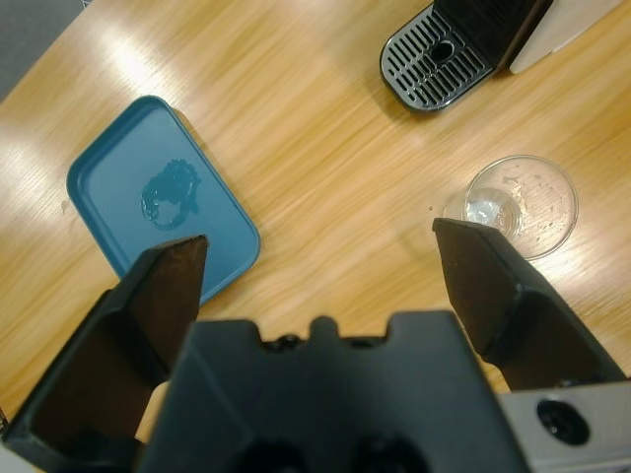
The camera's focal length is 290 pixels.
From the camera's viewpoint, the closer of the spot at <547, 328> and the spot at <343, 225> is the spot at <547, 328>.
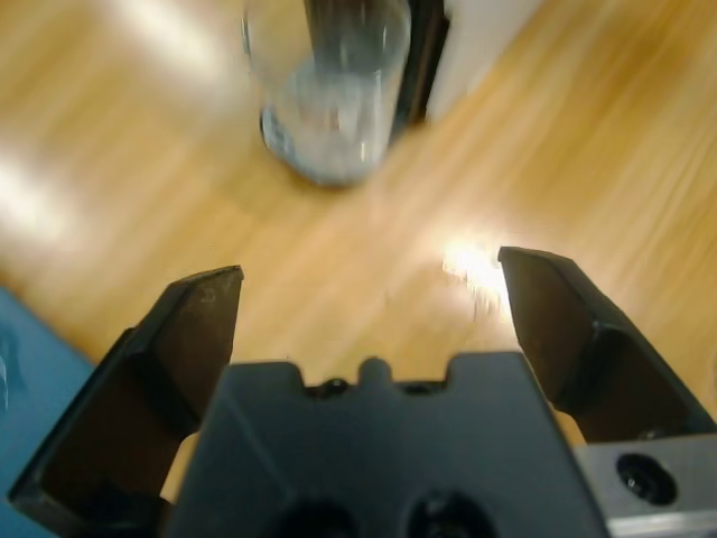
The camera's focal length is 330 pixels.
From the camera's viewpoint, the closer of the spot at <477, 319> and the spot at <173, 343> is the spot at <173, 343>.
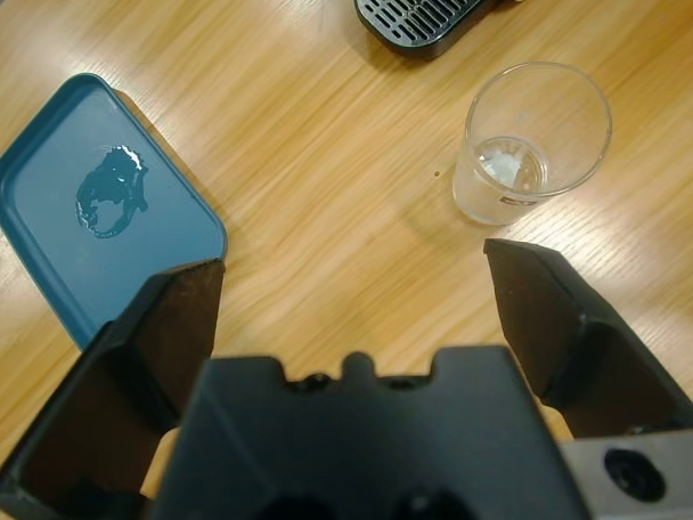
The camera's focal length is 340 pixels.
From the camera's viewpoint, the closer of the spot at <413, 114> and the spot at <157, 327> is the spot at <157, 327>.
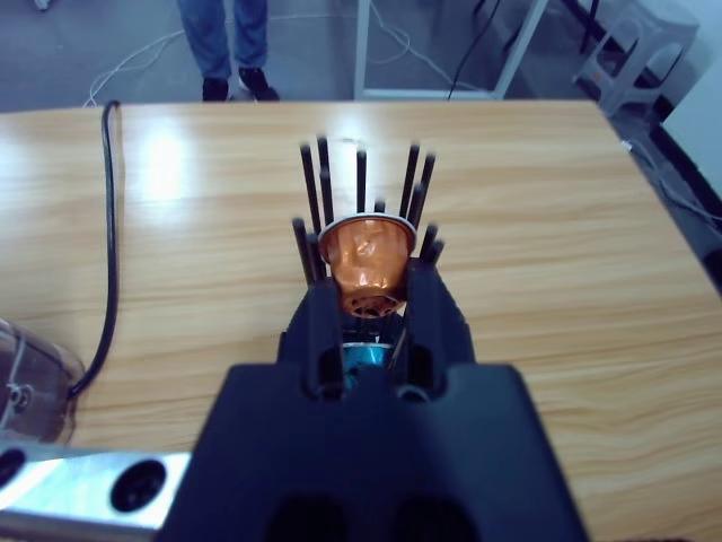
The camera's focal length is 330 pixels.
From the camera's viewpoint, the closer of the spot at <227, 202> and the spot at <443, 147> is the spot at <227, 202>.
